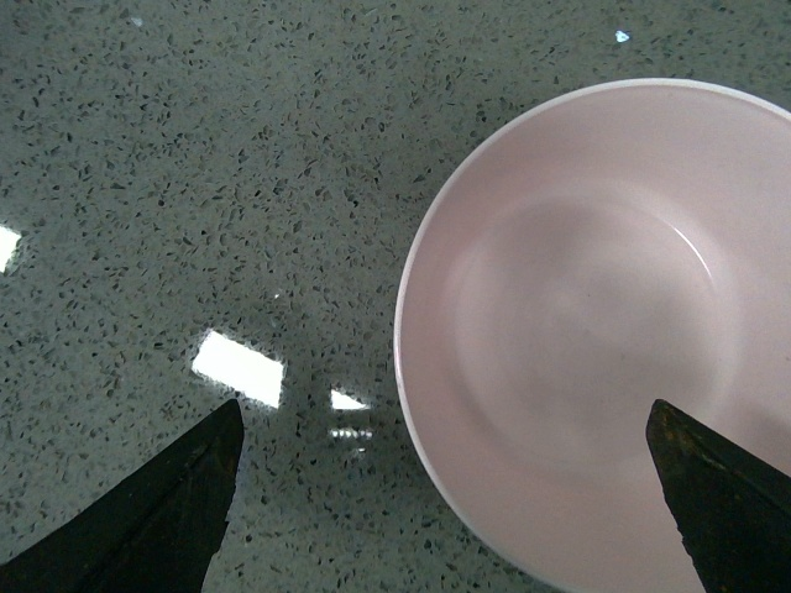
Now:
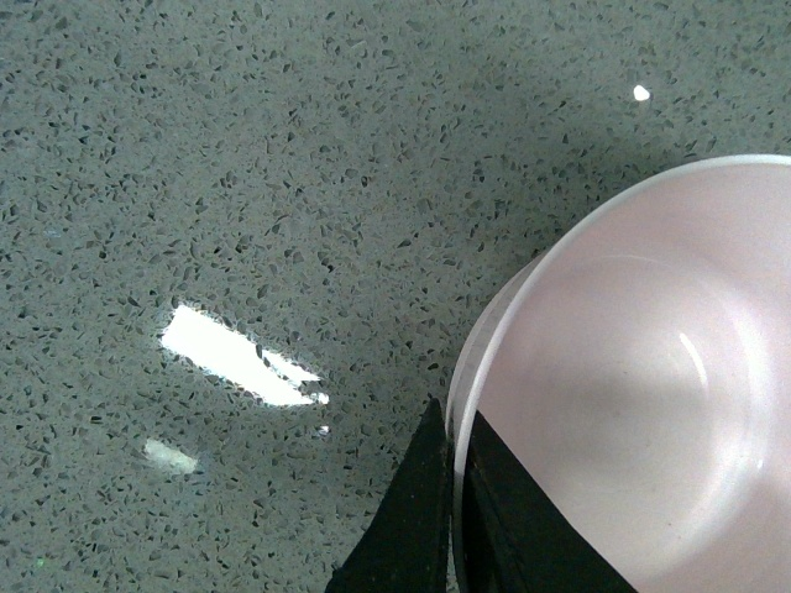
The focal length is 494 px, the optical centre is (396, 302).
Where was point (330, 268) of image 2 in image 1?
[355, 203]
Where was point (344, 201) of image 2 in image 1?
[365, 146]
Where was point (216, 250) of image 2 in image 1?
[257, 193]
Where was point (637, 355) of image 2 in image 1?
[635, 266]
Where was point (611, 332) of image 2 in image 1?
[609, 247]
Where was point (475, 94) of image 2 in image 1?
[474, 47]
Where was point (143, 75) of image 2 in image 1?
[192, 51]
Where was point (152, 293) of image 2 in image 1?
[203, 233]
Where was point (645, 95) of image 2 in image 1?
[626, 38]
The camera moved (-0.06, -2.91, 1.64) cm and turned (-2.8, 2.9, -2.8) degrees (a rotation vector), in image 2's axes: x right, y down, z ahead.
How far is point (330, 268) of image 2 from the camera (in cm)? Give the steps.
In image 1: (355, 203)
Lens distortion: small
Corrected for the turn = (355, 203) rotated by (2.8, -2.9, 2.8) degrees = (335, 174)
Parallax in y = 174 − 268 = -94 px
Pixels from centre = 174 − 302 = -128 px
Depth = (focal length × move down − pixels from centre × move ahead) / parallax = (494 × (-2.91) − (-128) × 1.64) / (-94) = (-1437.54 − (-209.92)) / (-94) = -1227.62 / (-94) = 13.1 cm
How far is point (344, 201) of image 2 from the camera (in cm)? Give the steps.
In image 1: (365, 146)
Lens distortion: small
Corrected for the turn = (365, 146) rotated by (2.8, -2.9, 2.8) degrees = (347, 116)
Parallax in y = 116 − 201 = -85 px
Pixels from centre = 116 − 302 = -186 px
Depth = (focal length × move down − pixels from centre × move ahead) / parallax = (494 × (-2.91) − (-186) × 1.64) / (-85) = (-1437.54 − (-305.04)) / (-85) = -1132.5 / (-85) = 13.3 cm
